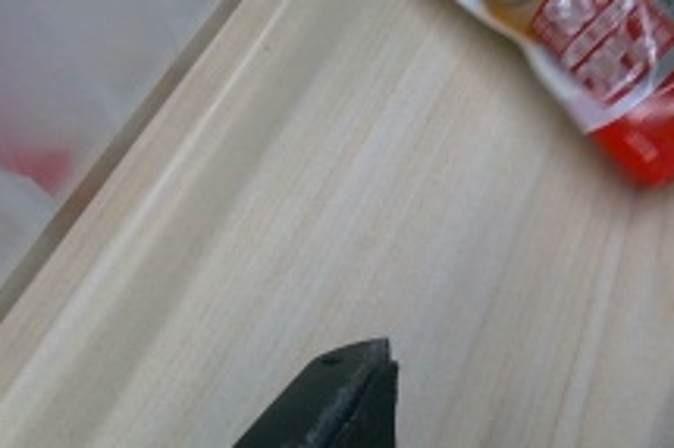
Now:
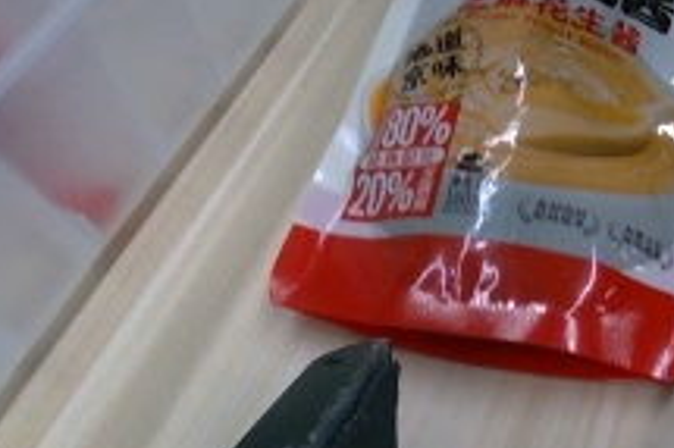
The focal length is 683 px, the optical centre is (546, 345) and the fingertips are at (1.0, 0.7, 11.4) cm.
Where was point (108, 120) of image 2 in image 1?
[54, 77]
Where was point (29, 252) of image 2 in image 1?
out of view
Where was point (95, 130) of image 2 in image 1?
[40, 87]
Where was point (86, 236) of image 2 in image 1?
[35, 201]
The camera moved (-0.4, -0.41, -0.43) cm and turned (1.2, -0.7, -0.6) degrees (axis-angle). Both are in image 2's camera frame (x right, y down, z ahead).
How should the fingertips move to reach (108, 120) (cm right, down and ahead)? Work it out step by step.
In image 1: (54, 77)
Lens distortion: small
Without the rotation = (54, 77) rotated by (-1.2, 0.7, 0.6) degrees = (73, 91)
Shift in x = 73 - 108 = -35 px
Pixels from centre = 73 - 546 = -473 px
Depth = (focal length · move right - pixels from centre · move ahead) / shift = (683 · (-0.4) - (-473) · (-0.43)) / (-35) = (-273.2 - 203.39) / (-35) = -476.59 / (-35) = 13.6 cm
Right of the camera = (x - centre x) · depth / focal length = (108 - 546) · 13.6 / 683 = -8.7 cm
Down from the camera = (y - centre y) · depth / focal length = (120 - 345) · 13.6 / 683 = -4.5 cm
Offset = (right, down, depth) - fingertips = (-8.7, -4.5, 13.6) - (1.0, 0.7, 11.4) = (-9.7, -5.2, 2.2) cm
Is that point where the fingertips would close? no
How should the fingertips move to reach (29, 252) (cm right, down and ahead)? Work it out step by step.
In image 1: out of view, so can't triangulate
Estimated depth ≈ 12.7 cm
Right of the camera = (x - centre x) · depth / focal length = (29 - 546) · 12.7 / 683 = -9.6 cm
Down from the camera = (y - centre y) · depth / focal length = (252 - 345) · 12.7 / 683 = -1.7 cm
Offset = (right, down, depth) - fingertips = (-9.6, -1.7, 12.7) - (1.0, 0.7, 11.4) = (-10.6, -2.4, 1.3) cm
Is that point where the fingertips would close? no
